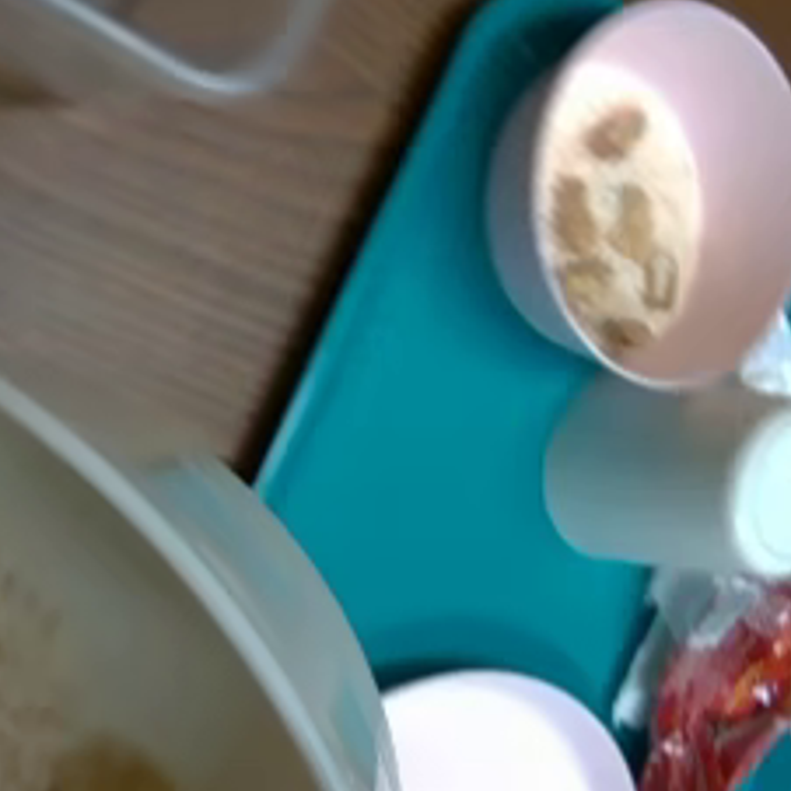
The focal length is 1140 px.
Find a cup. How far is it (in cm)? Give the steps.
Position in the image: (698, 481)
Opposite edges: (689, 567), (704, 389)
Span in the image = sqrt((704 - 689)^2 + (567 - 389)^2) = 179 px
Physical span ≈ 5.8 cm
Distance = focal length * physical span / span in the image = 1140 * 5.8 / 179 = 36.9 cm
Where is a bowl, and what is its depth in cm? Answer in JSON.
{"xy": [673, 43], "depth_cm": 36.7}
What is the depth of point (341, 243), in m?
0.359
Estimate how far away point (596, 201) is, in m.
0.384
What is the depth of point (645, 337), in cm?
39.3
